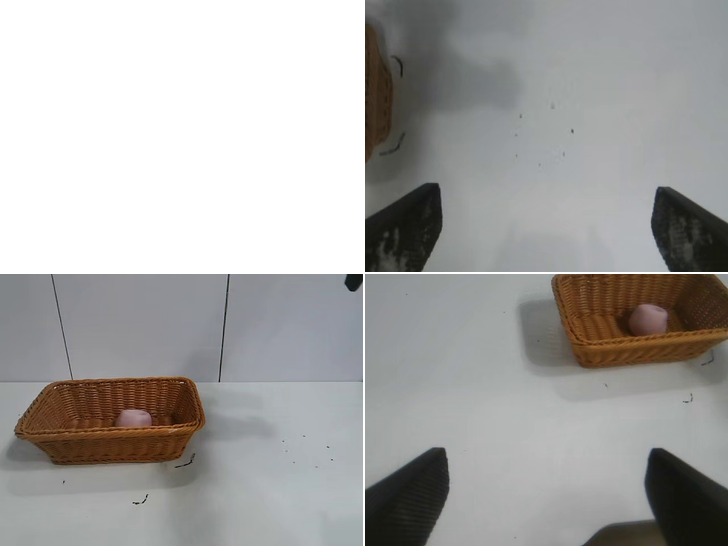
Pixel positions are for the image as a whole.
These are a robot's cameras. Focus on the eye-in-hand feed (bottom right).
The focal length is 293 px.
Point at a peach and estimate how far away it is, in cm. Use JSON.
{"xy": [648, 319], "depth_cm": 44.3}
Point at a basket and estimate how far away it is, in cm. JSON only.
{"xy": [591, 330], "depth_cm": 48.3}
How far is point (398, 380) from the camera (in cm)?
41.9
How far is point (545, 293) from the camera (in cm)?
54.6
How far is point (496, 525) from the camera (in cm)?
30.7
